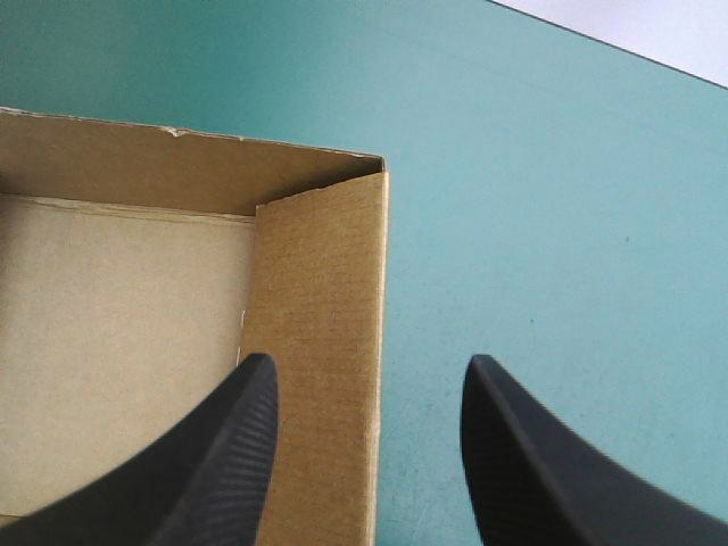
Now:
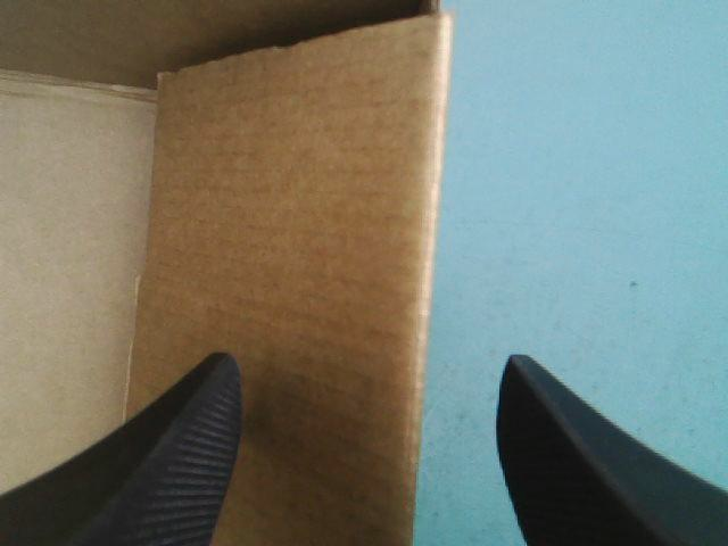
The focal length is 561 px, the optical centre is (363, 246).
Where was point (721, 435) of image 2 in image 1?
[603, 419]
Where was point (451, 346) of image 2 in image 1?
[420, 360]
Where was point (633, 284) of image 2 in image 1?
[531, 321]
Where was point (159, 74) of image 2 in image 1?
[257, 206]
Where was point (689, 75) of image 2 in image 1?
[553, 198]
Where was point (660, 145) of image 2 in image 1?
[539, 238]
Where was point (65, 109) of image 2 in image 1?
[198, 229]
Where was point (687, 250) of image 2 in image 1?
[564, 300]
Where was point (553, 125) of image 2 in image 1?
[473, 229]
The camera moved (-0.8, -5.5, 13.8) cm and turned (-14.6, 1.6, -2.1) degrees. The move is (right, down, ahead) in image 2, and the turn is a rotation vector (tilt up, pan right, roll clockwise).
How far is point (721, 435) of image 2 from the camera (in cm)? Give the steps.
Same point in image 1: (603, 419)
Lens distortion: small
Corrected for the turn = (603, 419) rotated by (14.6, -1.6, 2.1) degrees = (571, 278)
Parallax in y = 278 − 435 = -157 px
Pixels from centre = 278 − 246 = 32 px
Depth = (focal length × move down − pixels from centre × move ahead) ÷ parallax = (561 × (-5.5) − 32 × 13.8) ÷ (-157) = (-3085.5 − 441.6) ÷ (-157) = -3527.1 ÷ (-157) = 22.5 cm
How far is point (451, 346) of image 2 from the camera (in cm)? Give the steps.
Same point in image 1: (420, 360)
Lens distortion: small
Corrected for the turn = (420, 360) rotated by (14.6, -1.6, 2.1) degrees = (402, 217)
Parallax in y = 217 − 346 = -129 px
Pixels from centre = 217 − 246 = -29 px
Depth = (focal length × move down − pixels from centre × move ahead) ÷ parallax = (561 × (-5.5) − (-29) × 13.8) ÷ (-129) = (-3085.5 − (-400.2)) ÷ (-129) = -2685.3 ÷ (-129) = 20.8 cm
